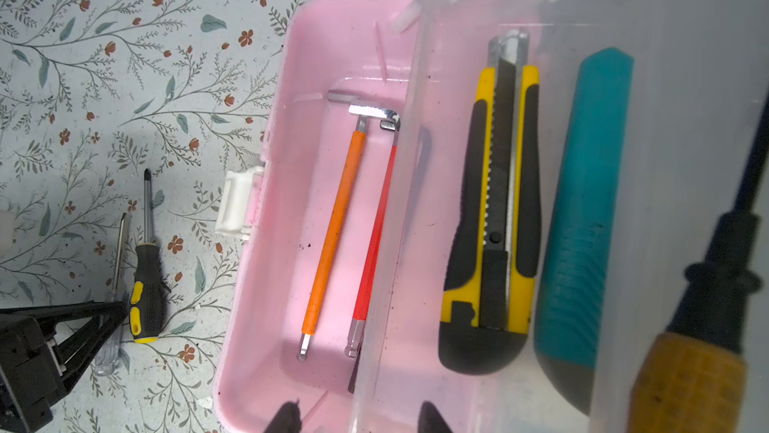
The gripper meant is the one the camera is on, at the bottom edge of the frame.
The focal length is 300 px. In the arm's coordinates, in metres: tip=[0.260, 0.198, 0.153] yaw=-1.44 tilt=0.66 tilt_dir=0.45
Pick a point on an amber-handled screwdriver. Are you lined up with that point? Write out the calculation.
Amber-handled screwdriver: pixel (687, 405)
Going straight down, the gripper lands at: (399, 348)
Gap right in the image ~ 0.095 m
Gap up in the image ~ 0.007 m (measured in the arm's xy plane; from this camera angle, the point appears below the landing spot)
Image right, in the arm's axes = (cos(yaw), sin(yaw)) = (cos(-1.44), sin(-1.44)) = (0.130, -0.991)
Image up, in the arm's axes = (-sin(yaw), cos(yaw)) = (0.991, 0.130)
Move = gap right * image right + gap up * image up = 0.095 * (0.130, -0.991) + 0.007 * (0.991, 0.130) = (0.019, -0.093) m
New position = tip + move = (0.260, 0.198) + (0.019, -0.093) = (0.279, 0.105) m
Length of the move = sqrt(0.019**2 + (-0.093)**2) = 0.095 m
Lined up (within 0.02 m)? 0.095 >= 0.02, so no
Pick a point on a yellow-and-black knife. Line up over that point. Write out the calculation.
Yellow-and-black knife: pixel (490, 247)
Going straight down, the gripper lands at: (399, 348)
Gap right in the image ~ 0.053 m
Gap up in the image ~ 0.057 m
Image right, in the arm's axes = (cos(yaw), sin(yaw)) = (cos(-1.44), sin(-1.44)) = (0.130, -0.991)
Image up, in the arm's axes = (-sin(yaw), cos(yaw)) = (0.991, 0.130)
Move = gap right * image right + gap up * image up = 0.053 * (0.130, -0.991) + 0.057 * (0.991, 0.130) = (0.063, -0.045) m
New position = tip + move = (0.260, 0.198) + (0.063, -0.045) = (0.323, 0.153) m
Length of the move = sqrt(0.063**2 + (-0.045)**2) = 0.077 m
Lined up to begin with (within 0.02 m)? 0.077 >= 0.02, so no
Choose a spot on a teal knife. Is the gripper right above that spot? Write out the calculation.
Teal knife: pixel (585, 229)
Going straight down, the gripper lands at: (399, 348)
Gap right in the image ~ 0.092 m
Gap up in the image ~ 0.063 m
Image right, in the arm's axes = (cos(yaw), sin(yaw)) = (cos(-1.44), sin(-1.44)) = (0.130, -0.991)
Image up, in the arm's axes = (-sin(yaw), cos(yaw)) = (0.991, 0.130)
Move = gap right * image right + gap up * image up = 0.092 * (0.130, -0.991) + 0.063 * (0.991, 0.130) = (0.074, -0.083) m
New position = tip + move = (0.260, 0.198) + (0.074, -0.083) = (0.334, 0.115) m
Length of the move = sqrt(0.074**2 + (-0.083)**2) = 0.111 m
Lined up (within 0.02 m)? 0.111 >= 0.02, so no
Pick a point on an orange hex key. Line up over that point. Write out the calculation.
Orange hex key: pixel (337, 233)
Going straight down, the gripper lands at: (399, 348)
Gap right in the image ~ -0.046 m
Gap up in the image ~ 0.085 m
Image right, in the arm's axes = (cos(yaw), sin(yaw)) = (cos(-1.44), sin(-1.44)) = (0.130, -0.991)
Image up, in the arm's axes = (-sin(yaw), cos(yaw)) = (0.991, 0.130)
Move = gap right * image right + gap up * image up = -0.046 * (0.130, -0.991) + 0.085 * (0.991, 0.130) = (0.078, 0.057) m
New position = tip + move = (0.260, 0.198) + (0.078, 0.057) = (0.338, 0.255) m
Length of the move = sqrt(0.078**2 + 0.057**2) = 0.097 m
Lined up to begin with (within 0.02 m)? 0.097 >= 0.02, so no
